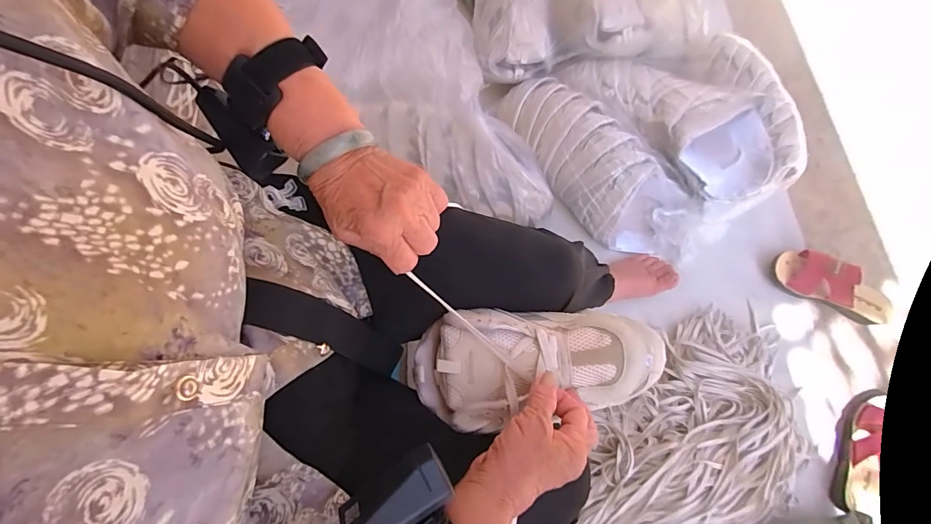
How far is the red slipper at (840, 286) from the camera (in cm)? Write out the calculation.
Opposite edges: (774, 258), (891, 310)
True size across the view ~ 24.5 cm
Apparent size = sqrt((891 - 774)**2 + (310 - 258)**2) = 128 px
Focal length ~ 420 px
Distance from the camera = focal length * true size / apparent size = 420 * 24.5 / 128 = 80.4 cm
